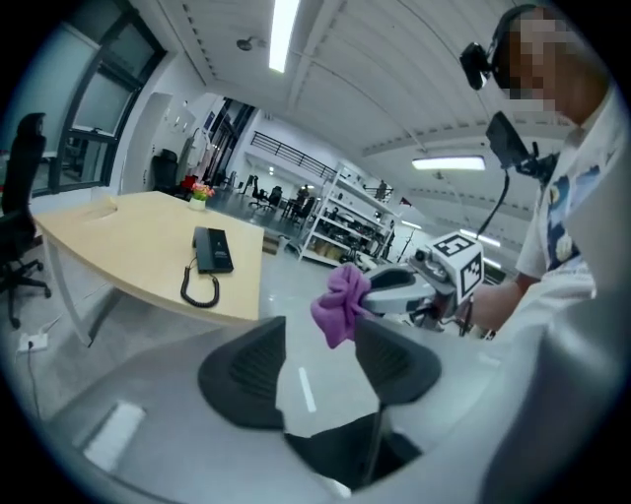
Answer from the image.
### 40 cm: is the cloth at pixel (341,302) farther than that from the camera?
No.

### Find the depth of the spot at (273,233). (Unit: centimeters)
326.6 cm.

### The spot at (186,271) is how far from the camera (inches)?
14.0 in.

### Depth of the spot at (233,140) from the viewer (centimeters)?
472.7 cm.

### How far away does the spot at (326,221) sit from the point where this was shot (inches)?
117.7 in.

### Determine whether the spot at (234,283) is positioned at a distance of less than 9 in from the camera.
No.

